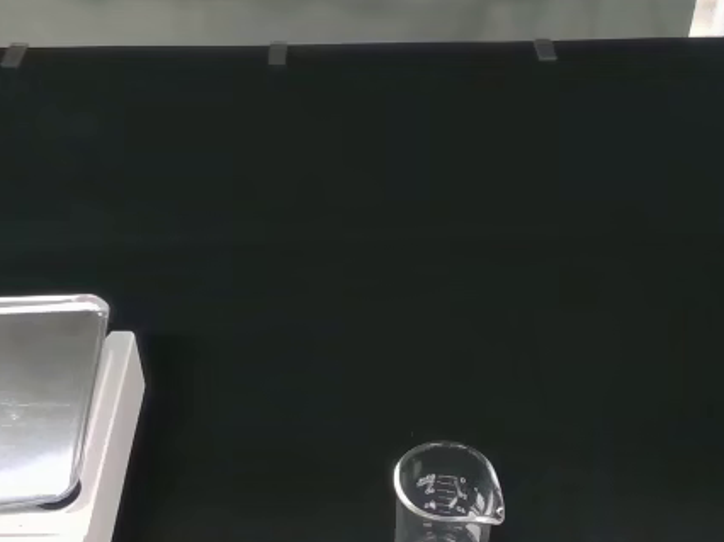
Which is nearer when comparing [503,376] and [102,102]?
[503,376]

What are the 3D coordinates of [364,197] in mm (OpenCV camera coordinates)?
(2, -60, 851)

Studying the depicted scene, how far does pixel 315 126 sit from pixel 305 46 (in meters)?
0.153

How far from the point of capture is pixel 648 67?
1025 millimetres

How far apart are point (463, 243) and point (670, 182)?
0.198m

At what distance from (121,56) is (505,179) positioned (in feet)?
1.351

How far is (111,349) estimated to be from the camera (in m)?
0.628

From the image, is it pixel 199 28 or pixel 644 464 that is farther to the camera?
pixel 199 28

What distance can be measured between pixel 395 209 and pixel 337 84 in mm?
209

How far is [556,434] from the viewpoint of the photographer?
0.657 meters

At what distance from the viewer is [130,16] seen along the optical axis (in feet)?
4.367

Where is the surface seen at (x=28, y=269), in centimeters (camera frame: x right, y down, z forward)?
(-24.9, -0.1, 77.4)

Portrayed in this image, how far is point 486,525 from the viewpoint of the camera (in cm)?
52.7

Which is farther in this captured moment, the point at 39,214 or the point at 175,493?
the point at 39,214

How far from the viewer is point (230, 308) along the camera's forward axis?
0.744m

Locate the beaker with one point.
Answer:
[444,524]

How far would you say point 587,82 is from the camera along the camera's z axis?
100.0cm

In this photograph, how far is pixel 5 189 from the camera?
0.852 m
